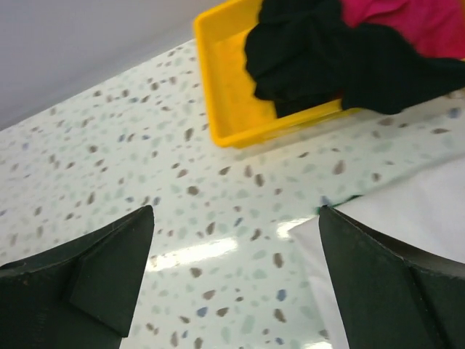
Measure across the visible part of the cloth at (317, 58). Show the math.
Physical size ≈ 21.8 cm
Endpoints: (247, 58), (446, 58)
Size in pixels = 446 - 247 = 199 px
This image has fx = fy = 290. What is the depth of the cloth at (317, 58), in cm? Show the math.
Depth = focal length × physical size / size in pixels = 290 × 21.8 / 199 = 31.8 cm
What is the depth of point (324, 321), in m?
0.358
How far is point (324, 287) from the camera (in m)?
0.366
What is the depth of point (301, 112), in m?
0.371
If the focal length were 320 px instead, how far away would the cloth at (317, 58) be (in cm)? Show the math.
Depth = focal length × physical size / size in pixels = 320 × 21.8 / 199 = 35.1 cm
